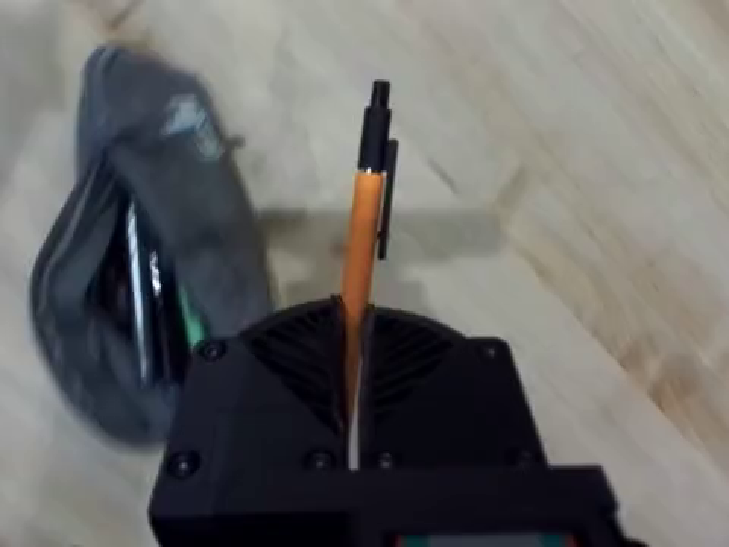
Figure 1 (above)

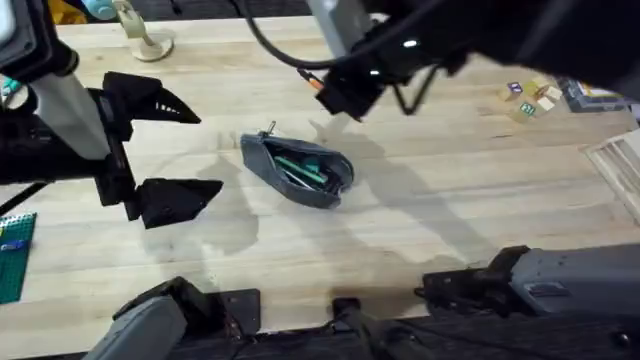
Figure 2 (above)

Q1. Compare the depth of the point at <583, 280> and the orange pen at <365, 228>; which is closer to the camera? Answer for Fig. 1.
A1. orange pen at <365, 228>

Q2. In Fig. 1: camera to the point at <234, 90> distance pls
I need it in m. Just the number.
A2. 0.346

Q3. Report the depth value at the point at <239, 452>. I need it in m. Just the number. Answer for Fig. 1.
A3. 0.129

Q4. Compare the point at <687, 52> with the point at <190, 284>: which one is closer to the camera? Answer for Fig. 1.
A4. point at <190, 284>

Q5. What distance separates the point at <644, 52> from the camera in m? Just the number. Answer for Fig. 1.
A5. 0.382

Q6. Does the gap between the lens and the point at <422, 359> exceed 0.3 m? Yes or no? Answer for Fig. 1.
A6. no

